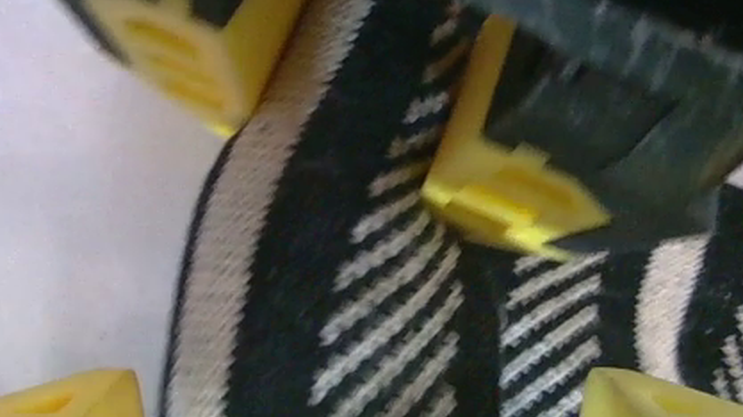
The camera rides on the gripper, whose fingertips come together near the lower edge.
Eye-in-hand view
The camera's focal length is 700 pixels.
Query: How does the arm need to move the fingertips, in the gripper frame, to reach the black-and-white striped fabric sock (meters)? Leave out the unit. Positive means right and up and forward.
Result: (+0.001, +0.009, -0.004)
